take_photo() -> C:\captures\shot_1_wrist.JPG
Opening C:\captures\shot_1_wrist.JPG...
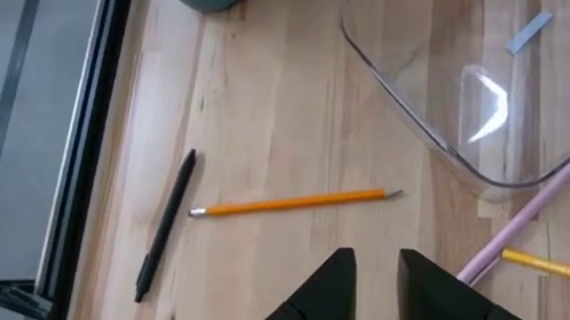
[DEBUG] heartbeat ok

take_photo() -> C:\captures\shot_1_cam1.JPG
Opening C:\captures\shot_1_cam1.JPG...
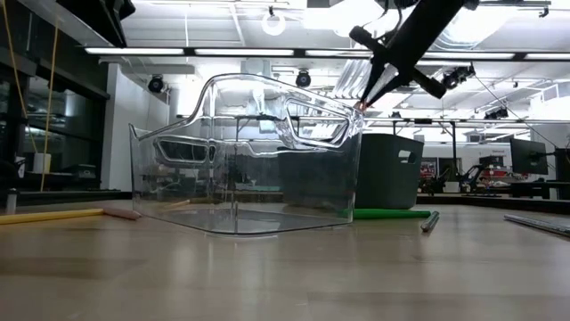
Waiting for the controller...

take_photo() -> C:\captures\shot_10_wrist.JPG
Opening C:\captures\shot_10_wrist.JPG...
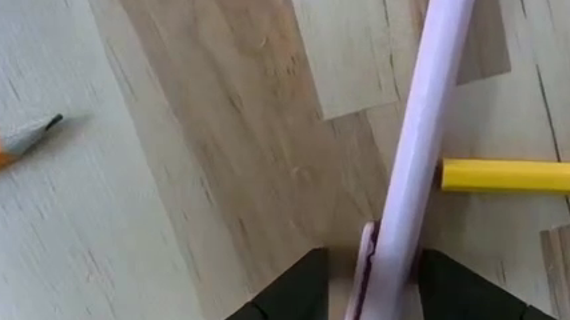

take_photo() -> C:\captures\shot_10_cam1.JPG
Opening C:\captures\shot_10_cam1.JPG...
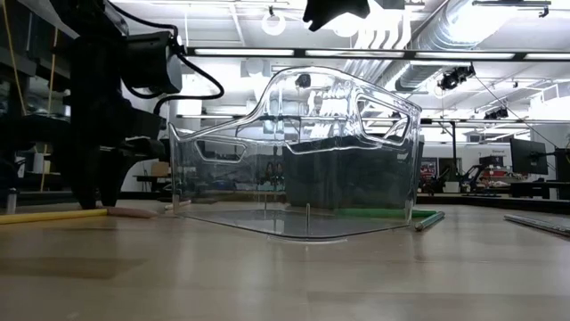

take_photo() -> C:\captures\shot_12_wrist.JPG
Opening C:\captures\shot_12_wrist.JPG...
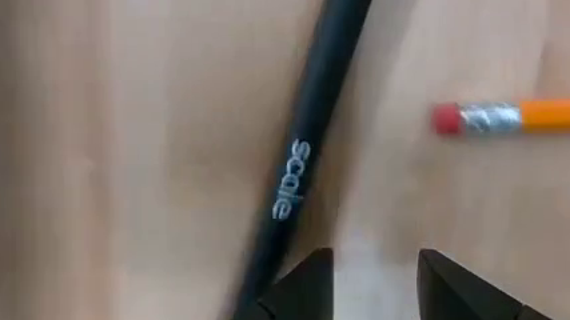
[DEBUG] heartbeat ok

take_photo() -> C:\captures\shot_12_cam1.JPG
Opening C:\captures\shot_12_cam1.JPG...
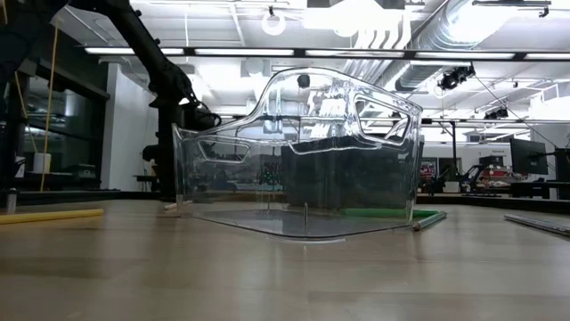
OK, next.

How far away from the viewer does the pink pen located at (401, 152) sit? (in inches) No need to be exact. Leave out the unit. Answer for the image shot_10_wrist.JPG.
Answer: 4
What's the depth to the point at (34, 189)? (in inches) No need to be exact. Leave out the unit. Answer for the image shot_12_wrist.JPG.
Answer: 4
